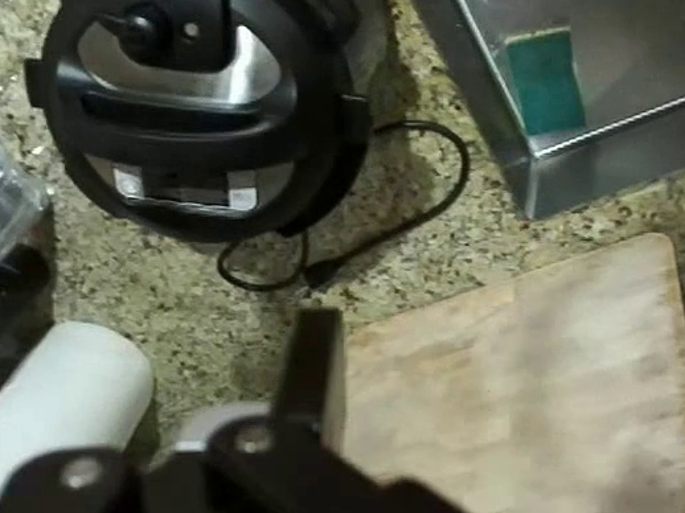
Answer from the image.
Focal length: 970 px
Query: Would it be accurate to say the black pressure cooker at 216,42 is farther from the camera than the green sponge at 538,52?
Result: No.
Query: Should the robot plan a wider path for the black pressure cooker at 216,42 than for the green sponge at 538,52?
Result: Yes.
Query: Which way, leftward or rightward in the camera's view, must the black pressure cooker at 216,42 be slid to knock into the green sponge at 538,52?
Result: Rightward.
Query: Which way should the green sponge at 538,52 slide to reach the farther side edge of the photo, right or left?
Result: Left.
